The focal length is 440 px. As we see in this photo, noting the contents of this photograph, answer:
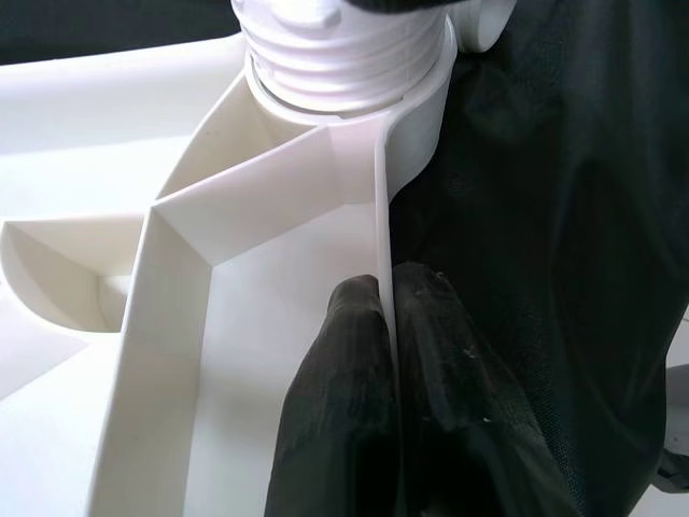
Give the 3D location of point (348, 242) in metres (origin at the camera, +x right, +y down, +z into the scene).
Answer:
(0.000, -0.004, 0.137)

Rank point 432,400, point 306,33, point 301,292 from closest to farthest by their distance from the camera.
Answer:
point 432,400 < point 306,33 < point 301,292

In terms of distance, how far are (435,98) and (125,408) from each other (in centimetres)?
10.7

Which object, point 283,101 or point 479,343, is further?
point 283,101

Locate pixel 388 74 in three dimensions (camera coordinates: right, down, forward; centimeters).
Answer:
(1.0, -4.4, 10.6)

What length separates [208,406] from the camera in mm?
124

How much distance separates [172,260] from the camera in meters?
0.125

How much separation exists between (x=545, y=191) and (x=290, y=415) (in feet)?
0.423

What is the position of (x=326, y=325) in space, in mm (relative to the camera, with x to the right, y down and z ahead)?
(-4, 12, 73)

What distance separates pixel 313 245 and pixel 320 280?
1.3cm

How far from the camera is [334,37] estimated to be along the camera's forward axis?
0.311ft

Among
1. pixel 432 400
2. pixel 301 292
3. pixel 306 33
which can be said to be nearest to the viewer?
pixel 432 400

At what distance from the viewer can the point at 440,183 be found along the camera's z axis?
158 millimetres

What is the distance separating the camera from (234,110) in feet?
0.461

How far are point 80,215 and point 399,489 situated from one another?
0.129 metres

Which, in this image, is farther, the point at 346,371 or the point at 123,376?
the point at 123,376

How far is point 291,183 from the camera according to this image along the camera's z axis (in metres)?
0.125

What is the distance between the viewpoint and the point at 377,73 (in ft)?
0.344

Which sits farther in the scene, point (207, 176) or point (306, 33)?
point (207, 176)

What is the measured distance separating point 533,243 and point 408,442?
3.98 inches

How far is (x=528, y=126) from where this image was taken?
166mm

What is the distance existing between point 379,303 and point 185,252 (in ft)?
0.253

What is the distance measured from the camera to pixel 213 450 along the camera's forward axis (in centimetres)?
11.7
